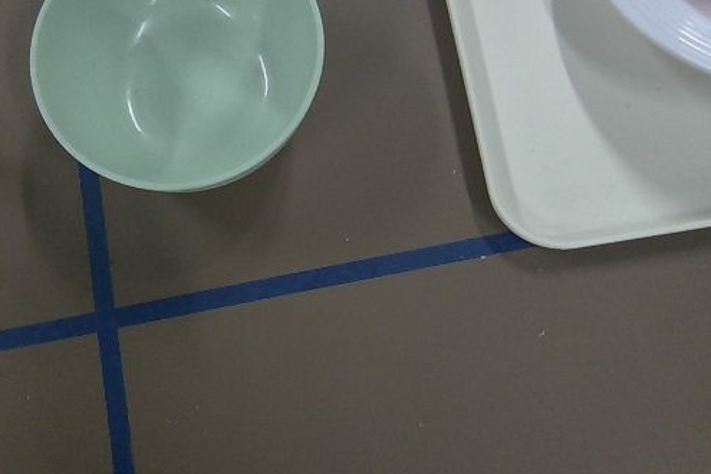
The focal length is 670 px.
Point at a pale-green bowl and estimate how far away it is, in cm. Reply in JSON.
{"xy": [178, 42], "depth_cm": 35.4}
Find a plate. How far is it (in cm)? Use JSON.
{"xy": [698, 6], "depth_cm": 35.5}
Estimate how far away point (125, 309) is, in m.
0.335
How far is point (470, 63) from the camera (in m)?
0.346
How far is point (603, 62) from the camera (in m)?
0.351
